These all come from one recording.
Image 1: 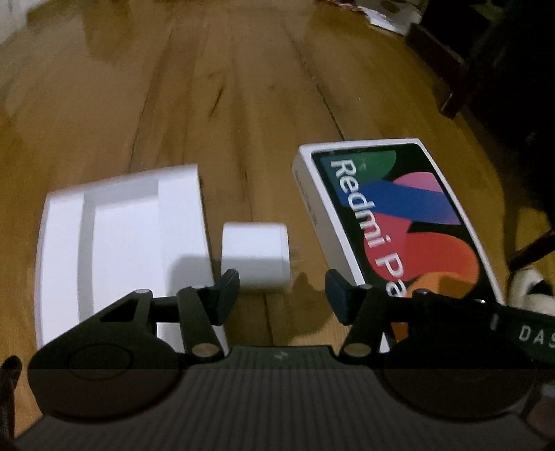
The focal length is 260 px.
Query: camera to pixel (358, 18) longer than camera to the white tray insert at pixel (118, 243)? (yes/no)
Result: Yes.
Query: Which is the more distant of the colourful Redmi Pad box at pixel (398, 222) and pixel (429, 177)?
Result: Pixel (429, 177).
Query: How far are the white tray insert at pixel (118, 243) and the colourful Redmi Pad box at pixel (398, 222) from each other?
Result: Around 28 cm.
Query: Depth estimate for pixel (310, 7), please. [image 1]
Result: Around 76 cm.
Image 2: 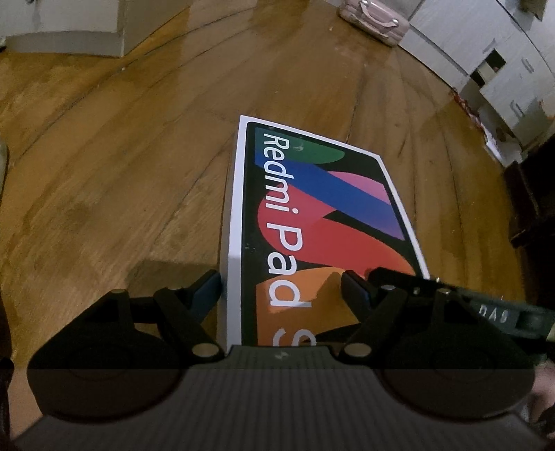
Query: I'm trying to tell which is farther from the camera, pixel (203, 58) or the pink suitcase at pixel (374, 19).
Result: The pink suitcase at pixel (374, 19).
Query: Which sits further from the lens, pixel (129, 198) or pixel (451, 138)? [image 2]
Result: Pixel (451, 138).
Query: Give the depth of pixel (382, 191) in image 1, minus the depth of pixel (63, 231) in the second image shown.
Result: 9 cm.
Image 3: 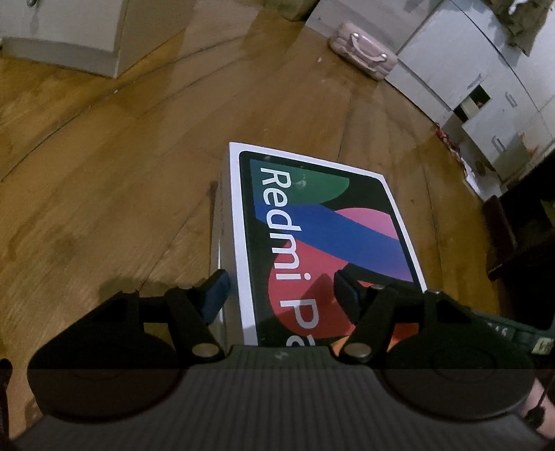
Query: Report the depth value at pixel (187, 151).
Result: Around 27 cm.
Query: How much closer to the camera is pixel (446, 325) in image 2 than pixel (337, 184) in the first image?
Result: 18 cm.
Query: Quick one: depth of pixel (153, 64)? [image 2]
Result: Around 28 cm.
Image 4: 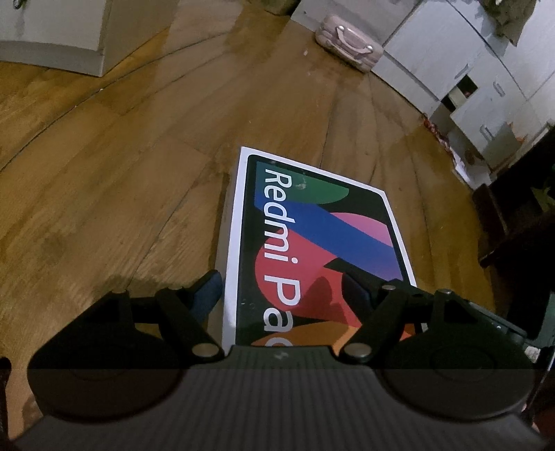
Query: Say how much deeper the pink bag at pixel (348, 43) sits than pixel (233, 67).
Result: Around 35 cm.
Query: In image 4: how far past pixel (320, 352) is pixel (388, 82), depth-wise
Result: Around 99 cm.
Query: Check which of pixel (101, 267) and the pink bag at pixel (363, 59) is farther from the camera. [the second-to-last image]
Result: The pink bag at pixel (363, 59).
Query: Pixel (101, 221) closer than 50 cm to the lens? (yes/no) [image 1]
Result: Yes.
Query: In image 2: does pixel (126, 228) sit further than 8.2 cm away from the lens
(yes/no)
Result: Yes.
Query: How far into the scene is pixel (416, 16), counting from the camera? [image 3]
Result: Around 76 cm.
